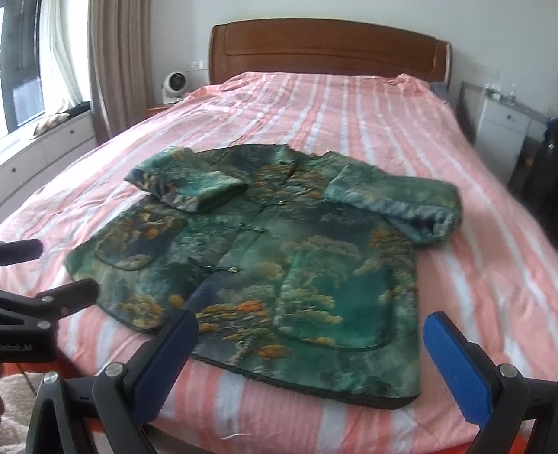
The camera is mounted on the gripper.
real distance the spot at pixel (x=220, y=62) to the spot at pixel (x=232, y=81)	245 millimeters
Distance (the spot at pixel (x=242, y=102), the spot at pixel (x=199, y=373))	1432 millimeters
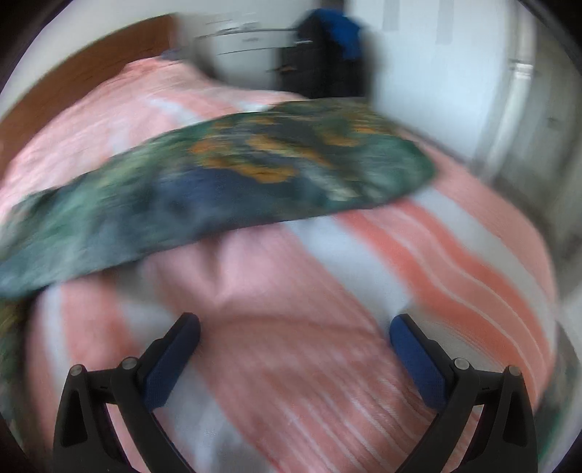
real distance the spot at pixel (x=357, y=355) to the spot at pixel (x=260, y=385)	45 millimeters
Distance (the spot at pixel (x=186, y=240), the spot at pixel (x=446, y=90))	1808 millimeters
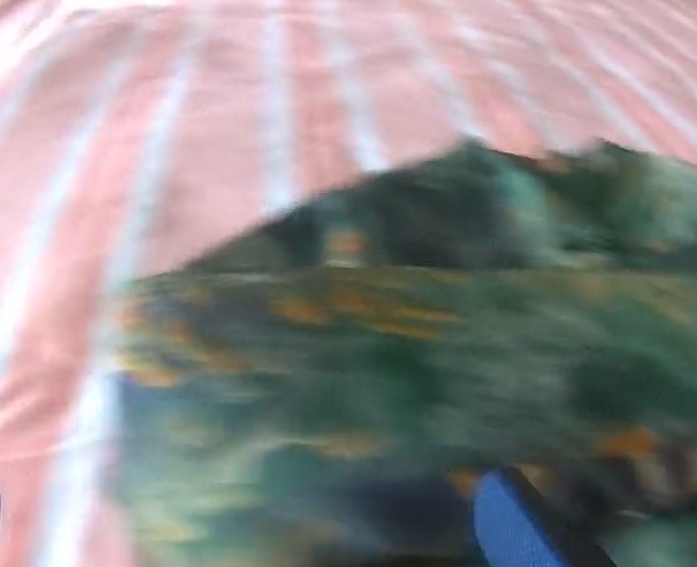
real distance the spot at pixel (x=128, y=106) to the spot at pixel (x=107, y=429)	411 millimeters
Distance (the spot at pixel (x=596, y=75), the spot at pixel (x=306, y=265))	564 millimeters
